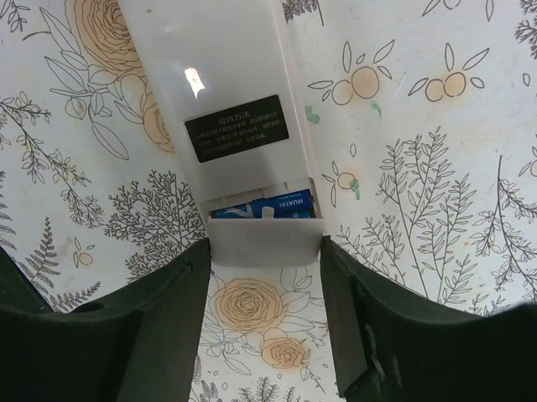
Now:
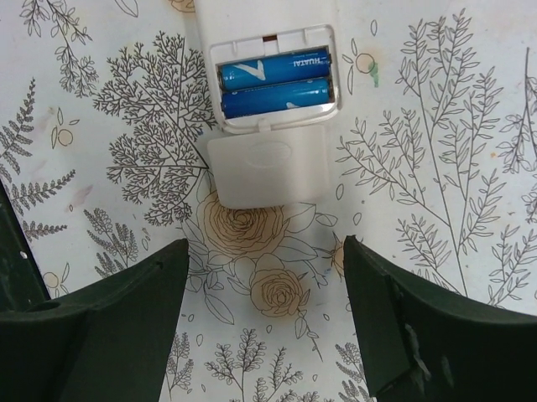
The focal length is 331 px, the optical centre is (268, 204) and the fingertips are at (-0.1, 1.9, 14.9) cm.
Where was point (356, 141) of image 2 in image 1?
[341, 243]
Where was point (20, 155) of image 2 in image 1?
[51, 274]
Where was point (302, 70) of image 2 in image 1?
[287, 208]
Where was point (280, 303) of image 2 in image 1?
[287, 359]
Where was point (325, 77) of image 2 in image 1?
[309, 210]
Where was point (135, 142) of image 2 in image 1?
[147, 258]
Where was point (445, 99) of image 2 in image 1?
[422, 204]
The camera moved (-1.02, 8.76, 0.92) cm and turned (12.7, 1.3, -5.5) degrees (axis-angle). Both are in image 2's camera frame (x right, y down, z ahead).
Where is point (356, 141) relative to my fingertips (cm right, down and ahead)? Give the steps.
Match in image 1: (341, 243)
Lens distortion: small
Without the rotation = (341, 243) rotated by (-12.7, -1.3, 5.5) degrees = (329, 327)
Shift in y = 327 - 141 = 186 px
Pixels from centre = 327 - 204 = 123 px
Depth = (focal length * move down - pixels from centre * move ahead) / shift = (331 * 8.76 - 123 * 0.92) / 186 = (2899.56 - 113.16) / 186 = 2786.4 / 186 = 15.0 cm
Right of the camera = (x - centre x) * depth / focal length = (356 - 268) * 15.0 / 331 = 4.0 cm
Down from the camera = (y - centre y) * depth / focal length = (141 - 204) * 15.0 / 331 = -2.9 cm
Offset = (right, down, depth) - fingertips = (4.0, -2.9, 15.0) - (-0.1, 1.9, 14.9) = (4.1, -4.8, 0.1) cm
Would closing now pinch that exact spot? no
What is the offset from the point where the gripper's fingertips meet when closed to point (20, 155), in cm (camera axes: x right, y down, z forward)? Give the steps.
Match in image 1: (51, 274)
Lens distortion: small
Without the rotation = (51, 274) rotated by (-12.7, -1.3, 5.5) degrees = (15, 333)
Shift in y = 333 - 155 = 178 px
Pixels from centre = 333 - 204 = 129 px
Depth = (focal length * move down - pixels from centre * move ahead) / shift = (331 * 8.76 - 129 * 0.92) / 178 = (2899.56 - 118.68) / 178 = 2780.88 / 178 = 15.6 cm
Right of the camera ~ -11.9 cm
Down from the camera ~ -2.4 cm
Offset = (right, down, depth) - fingertips = (-11.9, -2.4, 15.6) - (-0.1, 1.9, 14.9) = (-11.8, -4.3, 0.7) cm
Would closing now pinch that exact spot? no
